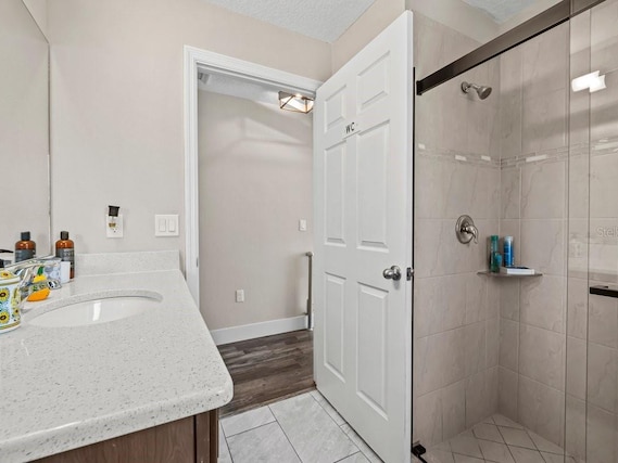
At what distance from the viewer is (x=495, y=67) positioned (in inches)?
68.7

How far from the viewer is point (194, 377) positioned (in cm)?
49

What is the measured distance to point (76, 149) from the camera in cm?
141

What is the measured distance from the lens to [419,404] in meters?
1.47

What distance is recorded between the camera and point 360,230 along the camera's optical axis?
155 centimetres

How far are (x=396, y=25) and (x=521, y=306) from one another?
5.36ft

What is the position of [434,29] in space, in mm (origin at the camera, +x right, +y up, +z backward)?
(628, 1011, -1486)

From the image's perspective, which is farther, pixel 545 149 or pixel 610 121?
pixel 545 149

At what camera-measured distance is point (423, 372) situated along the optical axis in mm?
1477

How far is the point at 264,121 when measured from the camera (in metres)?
2.96

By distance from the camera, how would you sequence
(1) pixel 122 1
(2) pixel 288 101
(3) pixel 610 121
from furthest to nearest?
1. (2) pixel 288 101
2. (1) pixel 122 1
3. (3) pixel 610 121

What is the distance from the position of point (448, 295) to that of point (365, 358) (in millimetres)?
547

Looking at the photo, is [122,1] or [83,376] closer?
[83,376]

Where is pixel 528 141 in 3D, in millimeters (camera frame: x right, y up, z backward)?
(1236, 509, -1686)

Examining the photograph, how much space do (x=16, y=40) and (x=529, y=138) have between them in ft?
7.97

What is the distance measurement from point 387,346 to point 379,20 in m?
1.69

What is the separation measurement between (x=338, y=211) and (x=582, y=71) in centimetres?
125

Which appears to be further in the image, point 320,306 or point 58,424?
point 320,306

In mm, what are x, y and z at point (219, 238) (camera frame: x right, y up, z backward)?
(-850, -62, -2780)

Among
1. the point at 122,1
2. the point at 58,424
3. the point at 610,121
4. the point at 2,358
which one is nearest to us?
the point at 58,424

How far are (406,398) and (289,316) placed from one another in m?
1.94

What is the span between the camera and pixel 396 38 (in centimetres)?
127

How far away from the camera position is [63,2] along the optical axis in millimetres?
1383
